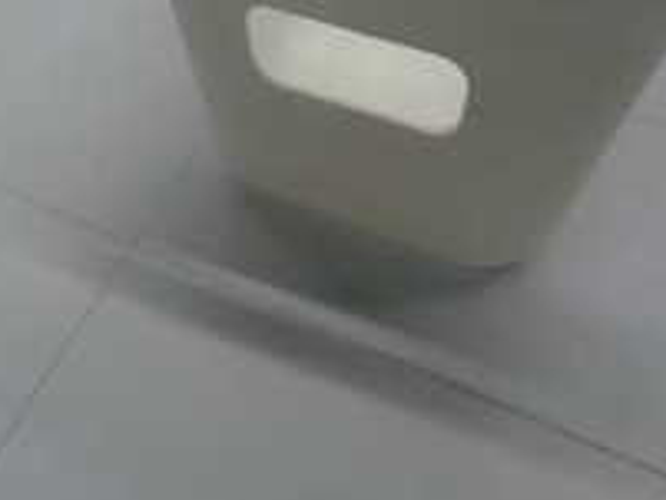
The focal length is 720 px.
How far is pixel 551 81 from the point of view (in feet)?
0.374

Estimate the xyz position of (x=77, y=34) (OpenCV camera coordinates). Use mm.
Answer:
(-81, -69, 226)

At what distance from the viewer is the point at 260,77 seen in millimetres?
143

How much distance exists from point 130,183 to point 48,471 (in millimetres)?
81

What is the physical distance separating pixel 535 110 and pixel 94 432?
0.388 ft

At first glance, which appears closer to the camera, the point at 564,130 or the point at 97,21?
the point at 564,130

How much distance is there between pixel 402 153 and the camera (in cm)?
14.7

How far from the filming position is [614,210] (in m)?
0.194

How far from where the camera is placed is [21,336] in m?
0.175

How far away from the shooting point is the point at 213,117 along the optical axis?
0.545 feet

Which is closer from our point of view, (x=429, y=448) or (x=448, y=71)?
(x=429, y=448)

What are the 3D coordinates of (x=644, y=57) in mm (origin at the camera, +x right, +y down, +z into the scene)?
(44, -27, 110)

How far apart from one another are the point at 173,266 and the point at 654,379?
119mm

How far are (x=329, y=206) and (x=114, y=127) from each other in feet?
0.240

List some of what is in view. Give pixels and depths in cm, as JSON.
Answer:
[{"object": "bin", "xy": [419, 140], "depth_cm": 14.0}]

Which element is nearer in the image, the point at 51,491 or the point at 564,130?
the point at 564,130

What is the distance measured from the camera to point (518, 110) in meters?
0.122

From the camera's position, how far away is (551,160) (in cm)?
13.4
